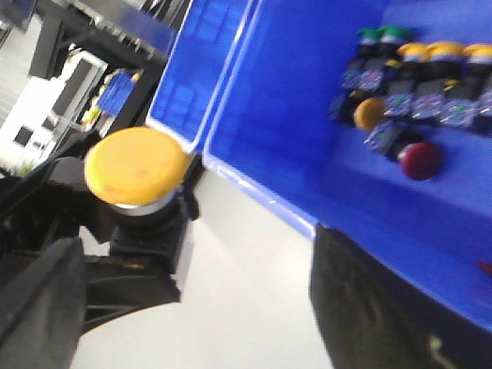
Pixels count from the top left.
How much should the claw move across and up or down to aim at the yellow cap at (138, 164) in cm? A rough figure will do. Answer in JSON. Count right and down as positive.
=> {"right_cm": -2, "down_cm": 0}
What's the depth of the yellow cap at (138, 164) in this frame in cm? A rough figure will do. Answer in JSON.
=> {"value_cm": 17}
